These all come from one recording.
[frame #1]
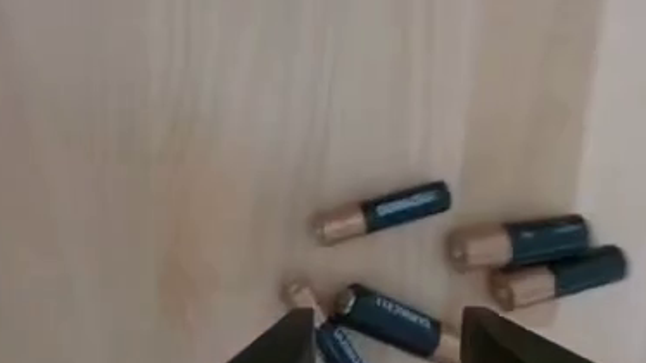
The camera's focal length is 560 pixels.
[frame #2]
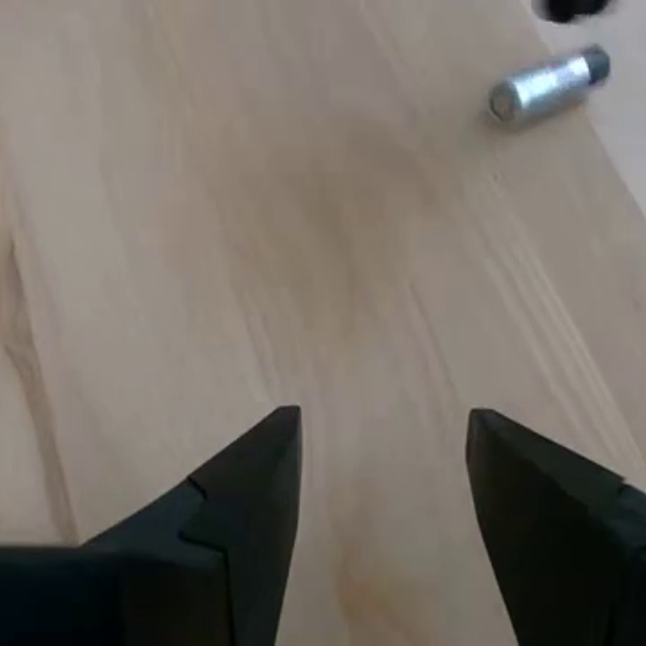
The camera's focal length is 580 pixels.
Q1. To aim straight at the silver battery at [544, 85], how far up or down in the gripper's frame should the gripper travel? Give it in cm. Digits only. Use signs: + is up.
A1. +6.3

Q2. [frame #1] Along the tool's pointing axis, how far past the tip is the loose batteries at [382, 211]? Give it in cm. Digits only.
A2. 5.6

